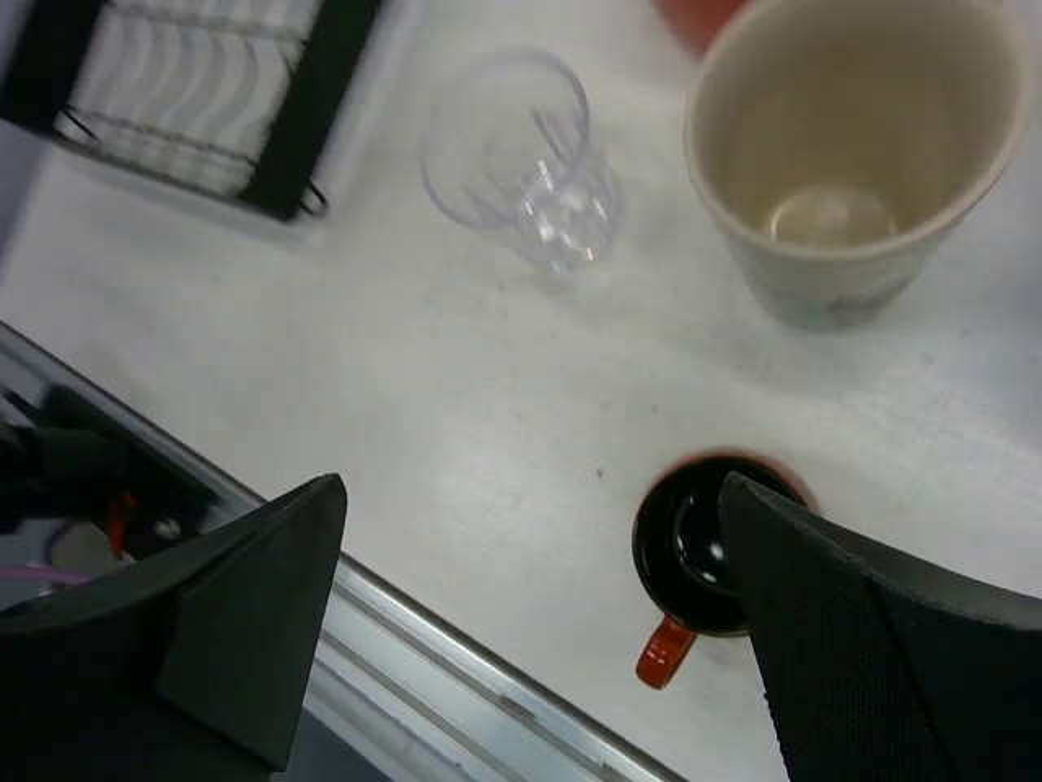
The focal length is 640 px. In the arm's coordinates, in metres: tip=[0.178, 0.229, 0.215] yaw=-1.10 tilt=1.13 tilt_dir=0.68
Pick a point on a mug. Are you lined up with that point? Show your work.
Mug: at (852, 126)
Spot straight below the gripper: (659, 503)
Error right in the picture ≈ 0.087 m
Error up in the picture ≈ 0.143 m
Picture right, in the arm's axes = (cos(yaw), sin(yaw)) = (cos(-1.10), sin(-1.10)) = (0.454, -0.891)
Picture up, in the arm's axes = (-sin(yaw), cos(yaw)) = (0.891, 0.454)
Move = error right · picture right + error up · picture up = 0.087 · (0.454, -0.891) + 0.143 · (0.891, 0.454) = (0.167, -0.013) m
Target = tip + move = (0.178, 0.229) + (0.167, -0.013) = (0.345, 0.216) m
Length of the move = √(0.167² + (-0.013)²) = 0.168 m
Lined up (within 0.02 m)? 0.168 ≥ 0.02, so no
